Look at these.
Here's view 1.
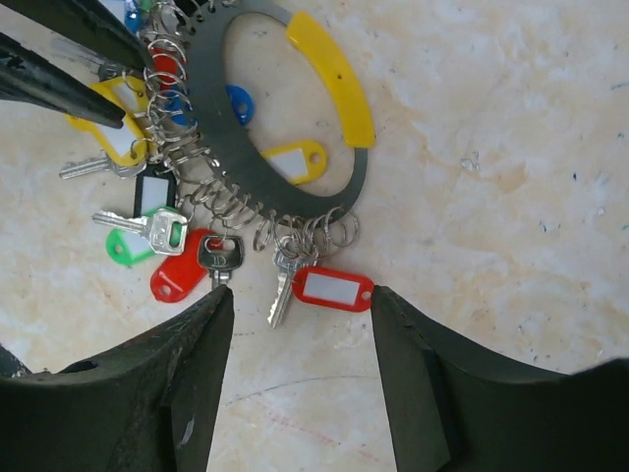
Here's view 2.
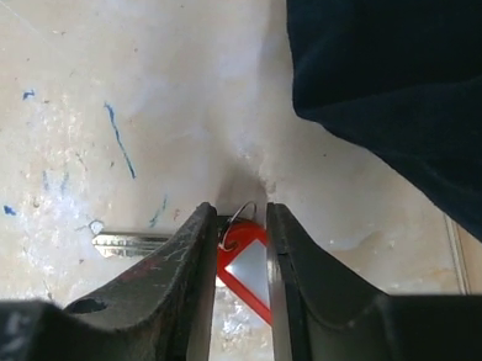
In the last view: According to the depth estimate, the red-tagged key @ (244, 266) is 16 cm from the camera.
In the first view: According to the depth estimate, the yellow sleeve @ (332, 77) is 21 cm from the camera.
